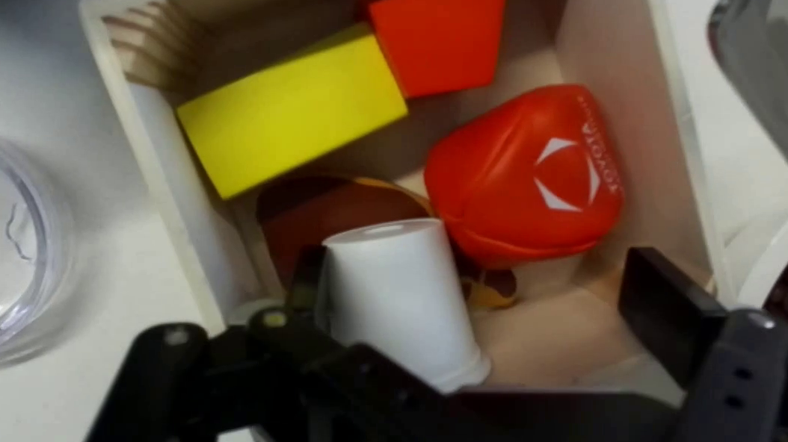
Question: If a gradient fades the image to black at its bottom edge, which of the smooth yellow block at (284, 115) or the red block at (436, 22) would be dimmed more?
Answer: The smooth yellow block.

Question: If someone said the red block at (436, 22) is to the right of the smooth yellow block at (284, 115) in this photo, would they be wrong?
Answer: No.

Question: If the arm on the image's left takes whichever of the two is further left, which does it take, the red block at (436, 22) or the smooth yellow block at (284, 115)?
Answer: The smooth yellow block.

